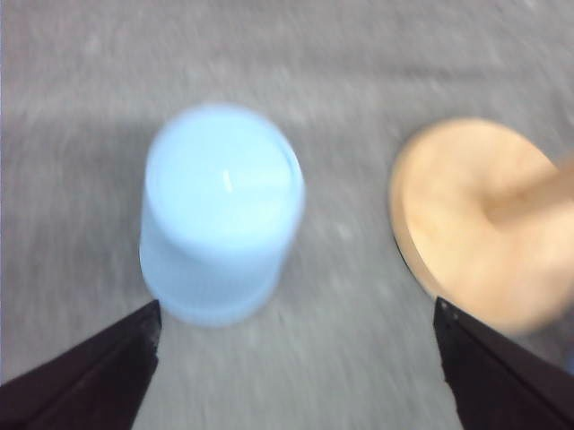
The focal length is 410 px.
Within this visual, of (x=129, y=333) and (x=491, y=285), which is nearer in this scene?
(x=129, y=333)

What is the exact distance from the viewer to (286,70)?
0.310 meters

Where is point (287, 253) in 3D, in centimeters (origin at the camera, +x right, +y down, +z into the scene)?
(-0.7, 2.5, 26.6)

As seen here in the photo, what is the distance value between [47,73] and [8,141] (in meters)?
0.053

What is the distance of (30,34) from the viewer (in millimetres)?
273

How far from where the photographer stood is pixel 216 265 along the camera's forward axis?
6.38 inches

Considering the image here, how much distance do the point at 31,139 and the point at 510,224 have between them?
1.031 feet

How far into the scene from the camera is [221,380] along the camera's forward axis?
9.22 inches

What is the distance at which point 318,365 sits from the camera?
249 mm

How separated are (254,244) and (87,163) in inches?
6.29

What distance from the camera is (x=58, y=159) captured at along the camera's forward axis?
25.2cm

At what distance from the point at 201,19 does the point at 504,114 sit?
0.843 ft

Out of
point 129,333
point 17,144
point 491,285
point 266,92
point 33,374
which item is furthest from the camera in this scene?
point 266,92

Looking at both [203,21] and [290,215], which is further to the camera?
[203,21]

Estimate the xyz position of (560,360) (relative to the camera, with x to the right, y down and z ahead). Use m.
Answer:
(0.182, 0.102, 0.285)

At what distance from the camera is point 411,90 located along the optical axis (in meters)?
0.331

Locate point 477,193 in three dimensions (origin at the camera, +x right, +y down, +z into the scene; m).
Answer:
(0.129, -0.015, 0.295)

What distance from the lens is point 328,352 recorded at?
0.252 metres

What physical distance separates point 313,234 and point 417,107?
0.464 feet

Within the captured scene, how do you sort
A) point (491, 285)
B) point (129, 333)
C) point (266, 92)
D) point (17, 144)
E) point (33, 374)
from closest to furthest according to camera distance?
point (33, 374) → point (129, 333) → point (17, 144) → point (491, 285) → point (266, 92)

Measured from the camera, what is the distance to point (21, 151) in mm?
248

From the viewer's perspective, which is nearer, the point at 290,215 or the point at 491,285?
the point at 290,215

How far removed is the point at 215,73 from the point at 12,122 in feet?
0.434
